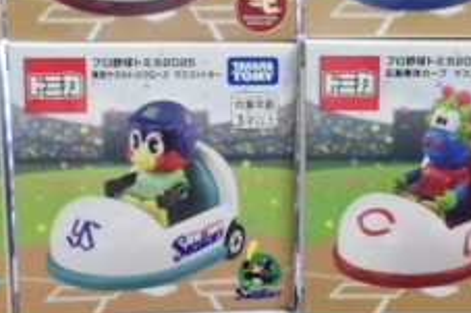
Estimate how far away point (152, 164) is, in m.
0.24
